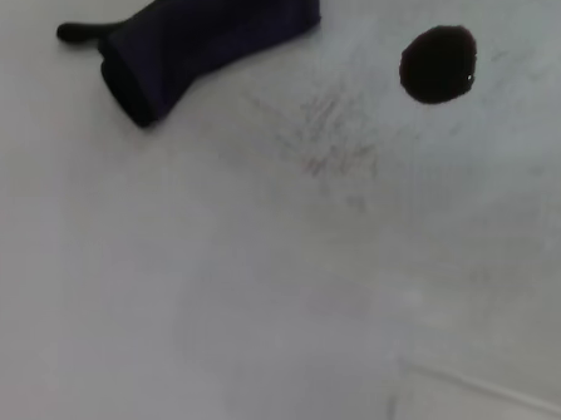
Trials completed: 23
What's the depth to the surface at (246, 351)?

about 12.7 inches

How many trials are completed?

23 trials are completed.

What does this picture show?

A blurry view of a pale, smudged surface with a dark bluish object at the top left and a round black shape at the top right.

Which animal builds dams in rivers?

The beaver

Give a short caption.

Dark objects on a pale surface

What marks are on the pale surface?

It has faint, dark, streaky smudges.

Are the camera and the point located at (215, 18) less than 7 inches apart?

nope

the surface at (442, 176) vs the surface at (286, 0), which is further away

the surface at (286, 0)

